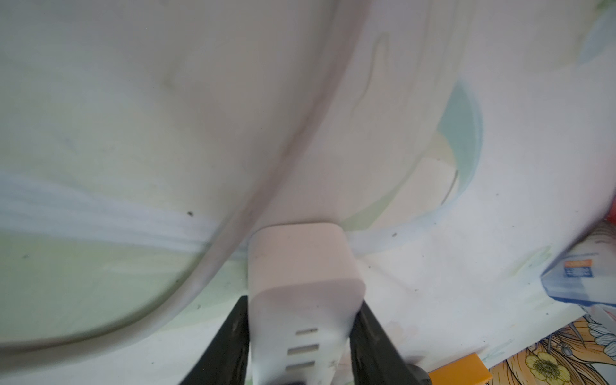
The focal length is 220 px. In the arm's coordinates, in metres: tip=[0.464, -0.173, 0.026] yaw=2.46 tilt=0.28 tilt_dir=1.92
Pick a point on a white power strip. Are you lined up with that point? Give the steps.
White power strip: at (306, 287)
Where the gripper would land: (301, 308)
Offset right in the picture ≈ -0.002 m
Offset up in the picture ≈ 0.032 m
Picture right, in the arm's axes = (cos(yaw), sin(yaw)) = (cos(2.46), sin(2.46)) = (-0.777, 0.630)
Picture up, in the arm's axes = (-sin(yaw), cos(yaw)) = (-0.630, -0.777)
Move = offset right × picture right + offset up × picture up = -0.002 × (-0.777, 0.630) + 0.032 × (-0.630, -0.777) = (-0.019, -0.026) m
New position = tip + move = (0.464, -0.173) + (-0.019, -0.026) = (0.445, -0.199) m
Distance to move = √((-0.019)² + (-0.026)²) = 0.032 m
Lined up (within 0.02 m)? 0.032 ≥ 0.02, so no
